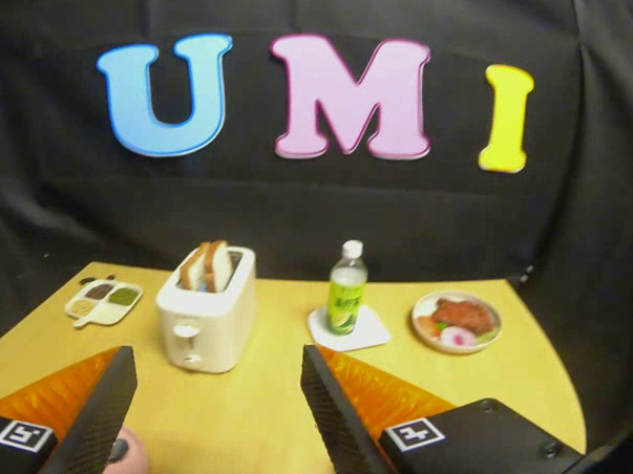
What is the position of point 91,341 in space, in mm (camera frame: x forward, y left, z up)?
(557, 435, -256)

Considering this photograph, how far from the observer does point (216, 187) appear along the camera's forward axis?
76.9 cm

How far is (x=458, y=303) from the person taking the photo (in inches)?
28.15

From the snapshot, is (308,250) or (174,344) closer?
(174,344)

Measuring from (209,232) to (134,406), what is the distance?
0.516 metres

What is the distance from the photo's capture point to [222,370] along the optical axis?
53.0 centimetres

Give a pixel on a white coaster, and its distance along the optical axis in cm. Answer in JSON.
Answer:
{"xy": [368, 336], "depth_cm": 64.6}

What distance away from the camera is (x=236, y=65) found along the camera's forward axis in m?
0.636

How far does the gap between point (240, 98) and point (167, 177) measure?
281 mm

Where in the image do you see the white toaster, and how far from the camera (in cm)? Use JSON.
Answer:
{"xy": [207, 308], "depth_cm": 47.5}

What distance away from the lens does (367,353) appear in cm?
60.7

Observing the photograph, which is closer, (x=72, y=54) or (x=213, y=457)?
(x=213, y=457)

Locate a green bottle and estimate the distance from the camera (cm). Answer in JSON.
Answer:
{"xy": [346, 287], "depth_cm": 59.2}

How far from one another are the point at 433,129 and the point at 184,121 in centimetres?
57.3

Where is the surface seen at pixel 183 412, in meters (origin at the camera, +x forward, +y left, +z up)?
(0.437, 0.183, -0.316)

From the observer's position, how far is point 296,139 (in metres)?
0.727

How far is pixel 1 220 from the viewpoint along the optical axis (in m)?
0.737

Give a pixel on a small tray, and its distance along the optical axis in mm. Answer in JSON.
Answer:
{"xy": [103, 301], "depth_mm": 675}

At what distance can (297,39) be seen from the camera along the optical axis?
2.030ft

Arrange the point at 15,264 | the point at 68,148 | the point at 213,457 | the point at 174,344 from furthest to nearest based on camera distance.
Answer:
the point at 15,264, the point at 68,148, the point at 174,344, the point at 213,457

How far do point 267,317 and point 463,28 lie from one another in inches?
35.53
